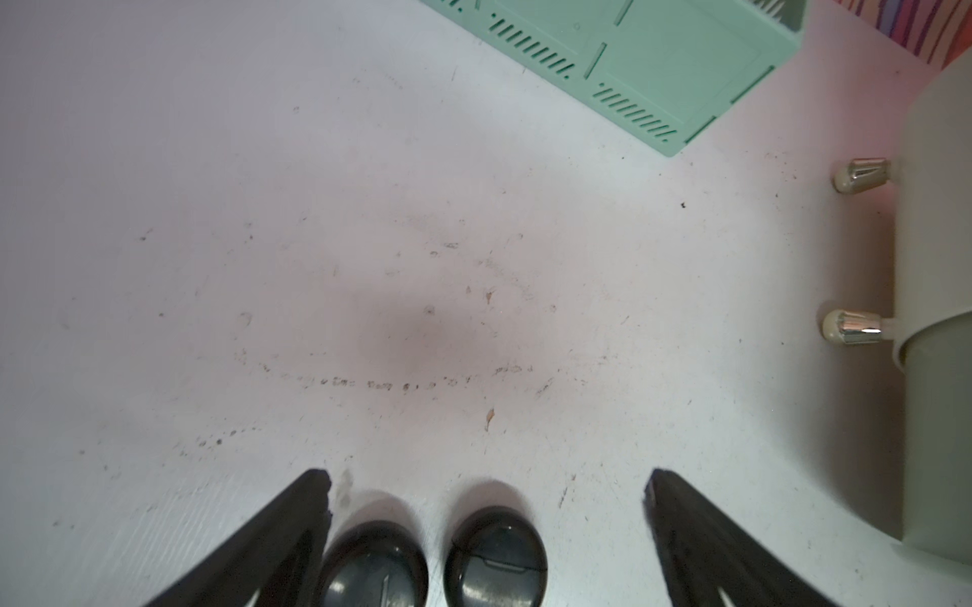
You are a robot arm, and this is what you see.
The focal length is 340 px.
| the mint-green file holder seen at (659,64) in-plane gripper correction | Right 0.100 m, up 0.113 m |
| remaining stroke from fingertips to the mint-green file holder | 0.171 m |
